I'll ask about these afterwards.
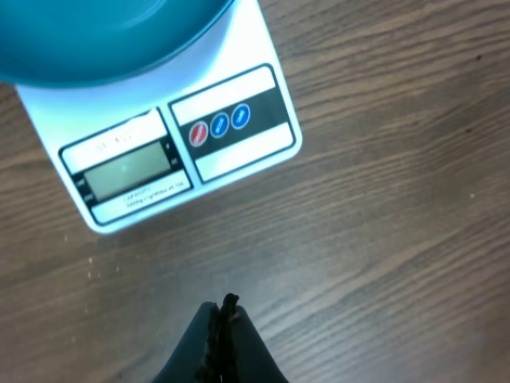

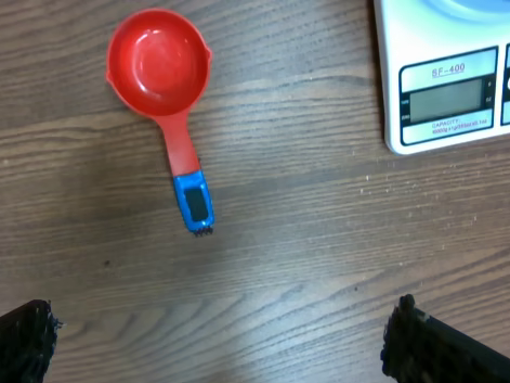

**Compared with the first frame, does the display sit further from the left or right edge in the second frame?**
left

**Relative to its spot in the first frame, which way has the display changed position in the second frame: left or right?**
right

